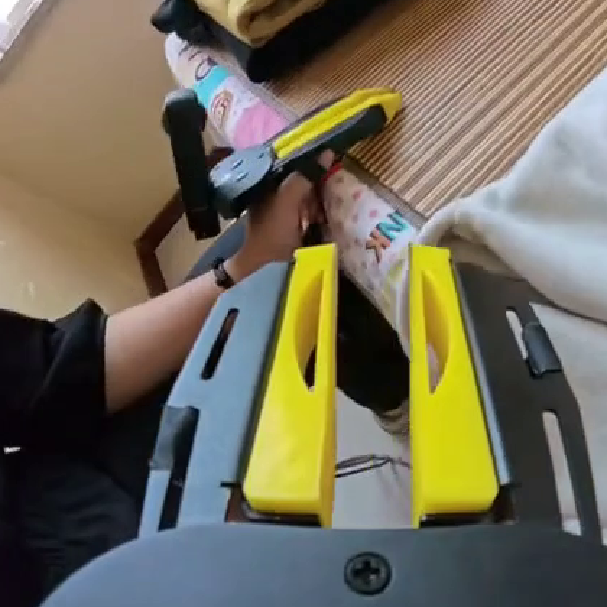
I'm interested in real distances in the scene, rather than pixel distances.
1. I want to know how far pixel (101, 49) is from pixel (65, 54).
Somewhere around 0.15 m.
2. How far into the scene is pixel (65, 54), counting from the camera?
1.23 m, roughly.
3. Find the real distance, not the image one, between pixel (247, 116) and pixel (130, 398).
approx 0.35 m
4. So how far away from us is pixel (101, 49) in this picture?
Maybe 1.27 m.
